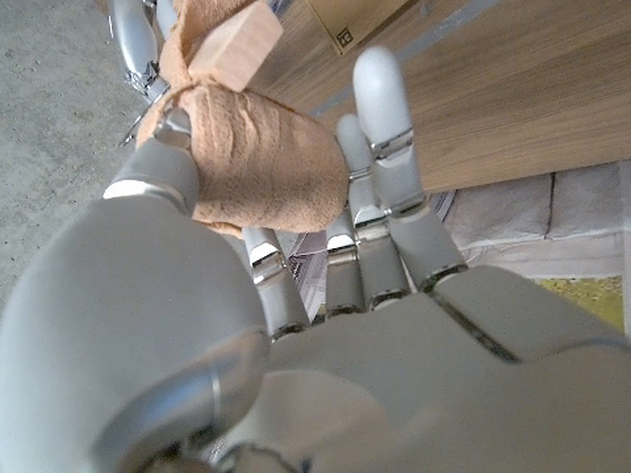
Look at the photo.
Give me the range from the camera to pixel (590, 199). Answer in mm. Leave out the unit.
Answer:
429
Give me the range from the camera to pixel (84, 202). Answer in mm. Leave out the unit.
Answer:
653
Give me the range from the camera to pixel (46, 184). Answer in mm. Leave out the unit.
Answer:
611
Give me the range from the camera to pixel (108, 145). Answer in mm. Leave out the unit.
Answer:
690
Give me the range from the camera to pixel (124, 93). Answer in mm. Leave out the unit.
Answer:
718
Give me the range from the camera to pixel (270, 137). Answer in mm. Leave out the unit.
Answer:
99
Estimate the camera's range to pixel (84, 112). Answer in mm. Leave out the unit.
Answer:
664
